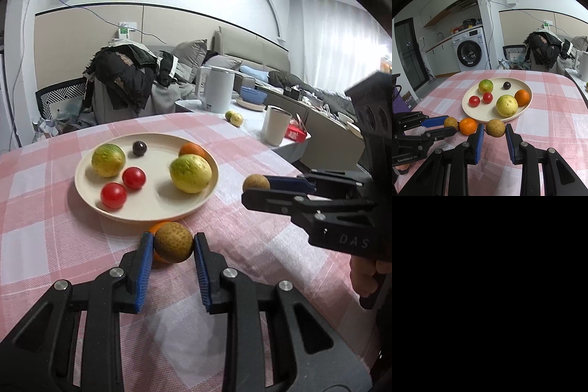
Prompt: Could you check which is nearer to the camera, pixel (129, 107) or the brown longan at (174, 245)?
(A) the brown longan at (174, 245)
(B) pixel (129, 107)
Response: A

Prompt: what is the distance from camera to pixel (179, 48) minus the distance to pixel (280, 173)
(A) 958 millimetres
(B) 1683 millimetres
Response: A

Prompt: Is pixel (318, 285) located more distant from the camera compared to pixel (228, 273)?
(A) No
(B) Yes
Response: B

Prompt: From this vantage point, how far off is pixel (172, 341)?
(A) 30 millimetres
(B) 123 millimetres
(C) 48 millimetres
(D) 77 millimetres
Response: B

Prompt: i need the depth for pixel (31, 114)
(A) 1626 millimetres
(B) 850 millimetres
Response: B

